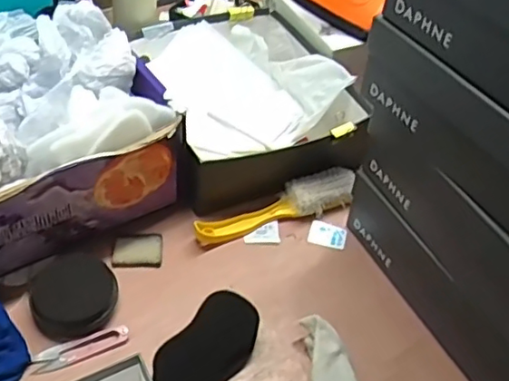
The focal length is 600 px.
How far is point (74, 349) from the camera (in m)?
0.633
